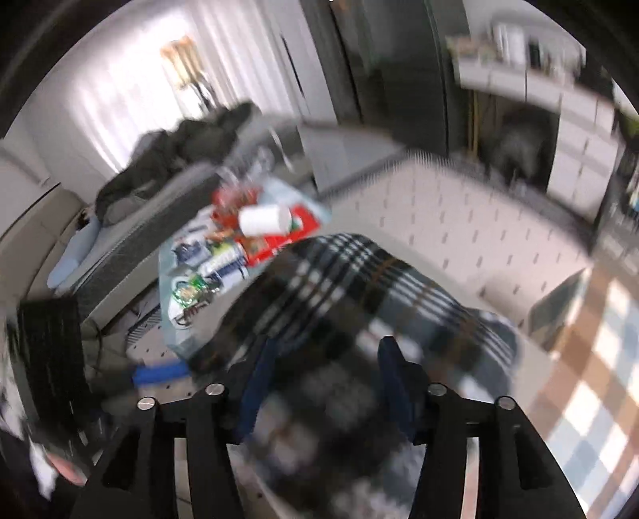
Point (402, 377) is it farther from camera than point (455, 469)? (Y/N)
Y
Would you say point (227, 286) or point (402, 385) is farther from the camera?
point (227, 286)
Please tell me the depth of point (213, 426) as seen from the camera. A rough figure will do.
about 6 cm
